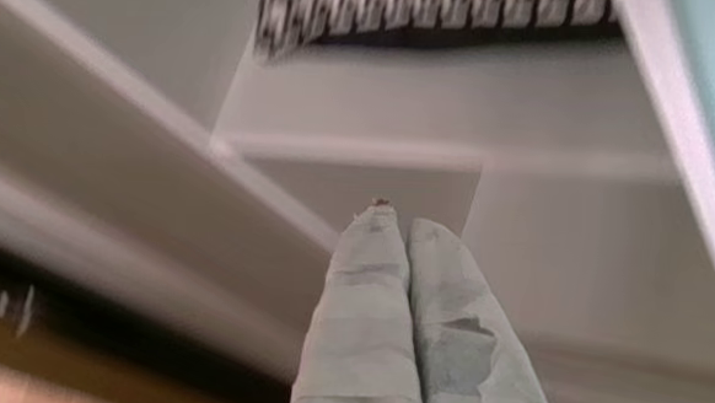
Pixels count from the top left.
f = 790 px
Relative to the camera, the spot at [263, 38] sits at a depth of 0.504 m.
A straight line from the spot at [210, 253] to the spot at [231, 26] would be 0.193 m long.
The spot at [118, 85] has a depth from the camera of 0.583 m.
The estimated distance from the spot at [37, 177] to the spot at [263, 38] is 0.185 m.
Looking through the camera, the spot at [231, 26] is about 0.648 m away.
